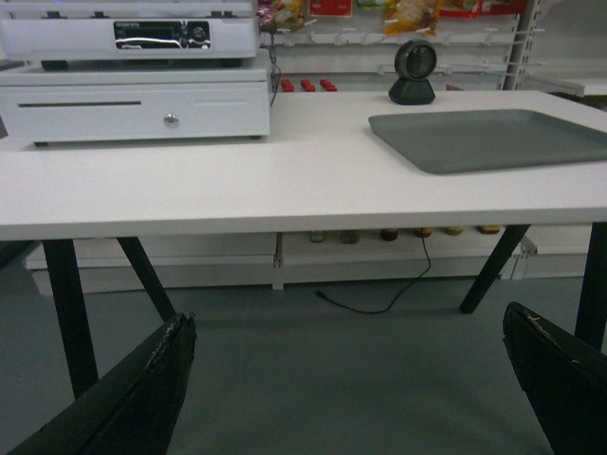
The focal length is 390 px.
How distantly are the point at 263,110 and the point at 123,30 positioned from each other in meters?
0.221

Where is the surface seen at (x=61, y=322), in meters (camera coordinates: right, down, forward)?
(-0.437, 0.157, 0.668)

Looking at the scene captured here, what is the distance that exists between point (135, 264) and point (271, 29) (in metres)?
0.927

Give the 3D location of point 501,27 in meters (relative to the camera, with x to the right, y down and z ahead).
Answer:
(0.717, -0.777, 1.416)

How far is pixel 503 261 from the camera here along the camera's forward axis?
1.141 metres

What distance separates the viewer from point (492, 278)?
1208mm

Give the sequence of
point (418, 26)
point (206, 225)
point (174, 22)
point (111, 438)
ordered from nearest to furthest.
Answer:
point (111, 438), point (206, 225), point (174, 22), point (418, 26)

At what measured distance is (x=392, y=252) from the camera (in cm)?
141.0

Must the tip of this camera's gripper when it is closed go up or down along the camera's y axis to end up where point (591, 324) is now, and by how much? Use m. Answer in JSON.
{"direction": "down", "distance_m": 0.168}

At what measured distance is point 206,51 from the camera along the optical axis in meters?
0.556

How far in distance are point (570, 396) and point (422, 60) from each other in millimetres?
920

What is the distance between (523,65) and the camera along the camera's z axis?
1.491m

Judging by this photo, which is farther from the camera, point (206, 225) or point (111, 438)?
point (206, 225)

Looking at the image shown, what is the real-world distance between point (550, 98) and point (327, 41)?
777 mm

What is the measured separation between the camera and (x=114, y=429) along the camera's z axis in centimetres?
6.7

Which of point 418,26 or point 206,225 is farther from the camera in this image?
point 418,26

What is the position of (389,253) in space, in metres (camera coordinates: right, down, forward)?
(0.292, 0.071, 1.407)

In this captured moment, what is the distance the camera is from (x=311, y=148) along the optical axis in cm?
61.3

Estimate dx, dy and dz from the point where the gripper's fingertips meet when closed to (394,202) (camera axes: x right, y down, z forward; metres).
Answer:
(0.089, -0.060, 0.345)

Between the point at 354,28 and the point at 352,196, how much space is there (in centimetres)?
116.4

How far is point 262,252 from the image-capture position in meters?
1.403

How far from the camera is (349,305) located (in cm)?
140.7

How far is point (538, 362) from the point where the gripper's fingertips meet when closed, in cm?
4.6

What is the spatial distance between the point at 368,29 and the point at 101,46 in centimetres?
109.3

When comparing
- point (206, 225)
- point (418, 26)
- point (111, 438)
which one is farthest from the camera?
point (418, 26)

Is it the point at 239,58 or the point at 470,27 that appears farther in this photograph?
the point at 470,27

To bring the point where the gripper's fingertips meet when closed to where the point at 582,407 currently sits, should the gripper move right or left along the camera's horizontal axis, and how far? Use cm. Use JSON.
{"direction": "right", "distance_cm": 4.6}
